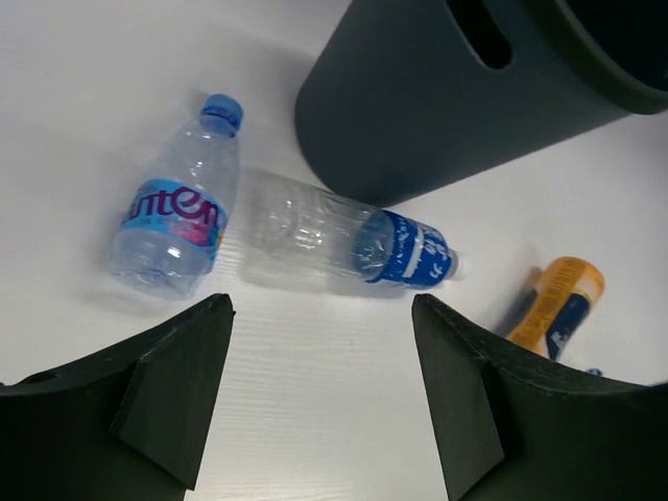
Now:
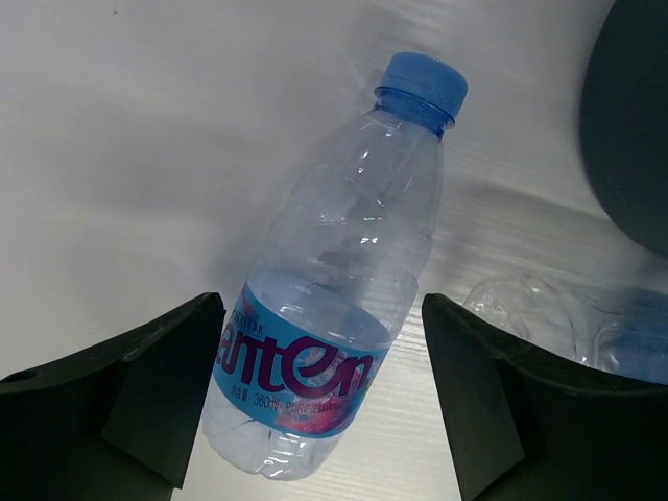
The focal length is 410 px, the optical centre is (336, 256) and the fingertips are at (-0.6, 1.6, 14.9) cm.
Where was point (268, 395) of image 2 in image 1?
[164, 217]
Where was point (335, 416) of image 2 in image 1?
[202, 237]
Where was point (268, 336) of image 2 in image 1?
[161, 189]
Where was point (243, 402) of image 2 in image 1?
[148, 224]
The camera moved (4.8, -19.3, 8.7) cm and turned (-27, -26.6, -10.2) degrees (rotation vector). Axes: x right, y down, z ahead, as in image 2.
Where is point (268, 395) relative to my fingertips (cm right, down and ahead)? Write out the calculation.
Match in image 1: (164, 217)
Lens distortion: small
Without the rotation = (164, 217) rotated by (27, 26.6, 10.2) degrees = (383, -12)
Disparity in y = -12 − 395 = -407 px
Pixels from centre = -12 − 256 = -268 px
Depth = (focal length × move down − pixels from centre × move ahead) ÷ disparity = (410 × (-19.3) − (-268) × 8.7) ÷ (-407) = (-7913 − (-2331.6)) ÷ (-407) = -5581.4 ÷ (-407) = 13.7 cm
Right of the camera = (x − centre x) × depth ÷ focal length = (268 − 336) × 13.7 ÷ 410 = -2.3 cm
Down from the camera = (y − centre y) × depth ÷ focal length = (395 − 256) × 13.7 ÷ 410 = 4.6 cm
From the fingertips = (right, down, depth) − fingertips = (-2.3, 4.6, 13.7) − (-0.6, 1.6, 14.9) = (-1.7, 3.0, -1.2) cm
Would closing now pinch that exact spot? maybe
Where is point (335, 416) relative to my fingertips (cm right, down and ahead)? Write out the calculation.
Match in image 1: (202, 237)
Lens distortion: small
Without the rotation = (202, 237) rotated by (27, 26.6, 10.2) degrees = (420, 16)
Disparity in y = 16 − 416 = -400 px
Pixels from centre = 16 − 256 = -240 px
Depth = (focal length × move down − pixels from centre × move ahead) ÷ disparity = (410 × (-19.3) − (-240) × 8.7) ÷ (-400) = (-7913 − (-2088)) ÷ (-400) = -5825 ÷ (-400) = 14.6 cm
Right of the camera = (x − centre x) × depth ÷ focal length = (335 − 336) × 14.6 ÷ 410 = 0.0 cm
Down from the camera = (y − centre y) × depth ÷ focal length = (416 − 256) × 14.6 ÷ 410 = 5.7 cm
From the fingertips = (right, down, depth) − fingertips = (0.0, 5.7, 14.6) − (-0.6, 1.6, 14.9) = (0.6, 4.1, -0.3) cm
Would closing now pinch that exact spot? no
